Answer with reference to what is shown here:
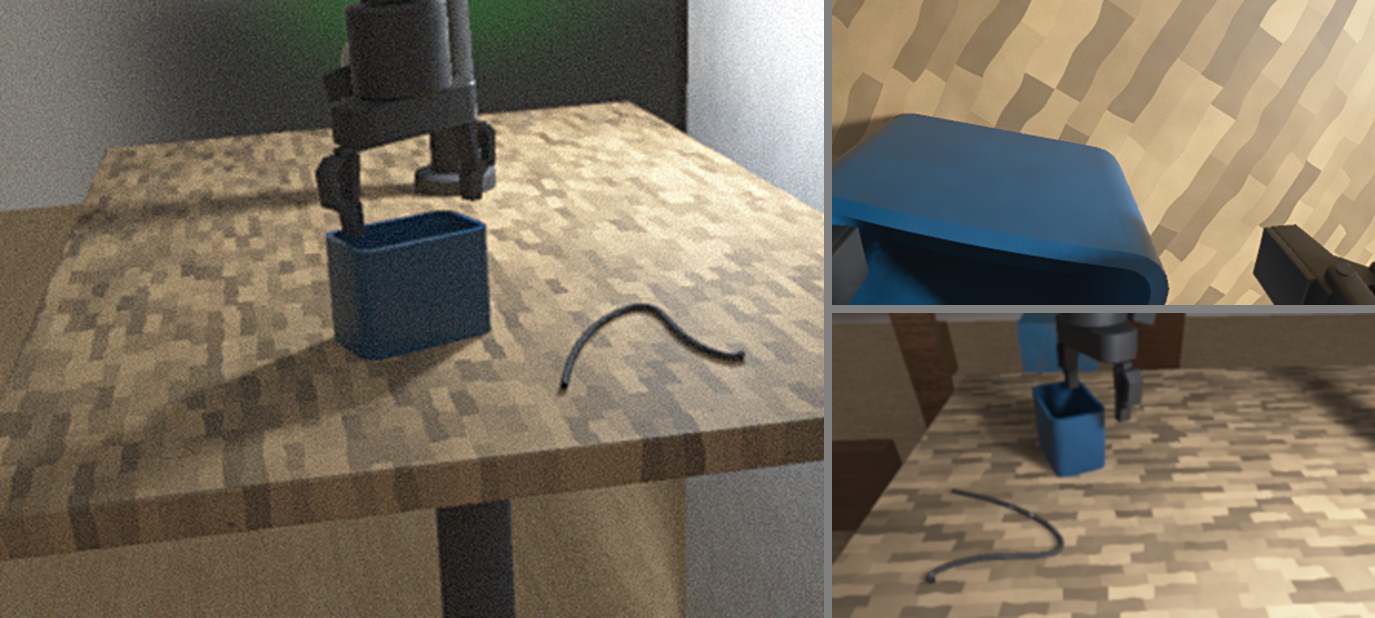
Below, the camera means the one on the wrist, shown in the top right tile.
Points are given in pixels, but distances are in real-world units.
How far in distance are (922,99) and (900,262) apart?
2.96 inches

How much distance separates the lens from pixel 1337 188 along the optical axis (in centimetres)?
20.3

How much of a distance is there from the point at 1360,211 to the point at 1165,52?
0.155 metres

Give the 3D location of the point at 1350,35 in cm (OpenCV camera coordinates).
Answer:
(12.5, -5.7, 17.4)

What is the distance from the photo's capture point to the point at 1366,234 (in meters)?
0.218

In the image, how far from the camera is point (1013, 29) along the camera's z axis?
15.6 centimetres

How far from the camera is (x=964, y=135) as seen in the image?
15.1cm

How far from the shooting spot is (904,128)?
14.2 centimetres

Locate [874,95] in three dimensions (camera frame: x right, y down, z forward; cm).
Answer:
(-9.9, -2.5, 15.7)

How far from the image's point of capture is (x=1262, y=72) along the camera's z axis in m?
0.175

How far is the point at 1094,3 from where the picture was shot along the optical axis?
0.157 meters

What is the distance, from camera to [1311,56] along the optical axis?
6.91 inches

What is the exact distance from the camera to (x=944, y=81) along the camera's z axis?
0.159 m

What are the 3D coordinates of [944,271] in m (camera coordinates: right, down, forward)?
(-0.071, 0.054, 0.170)
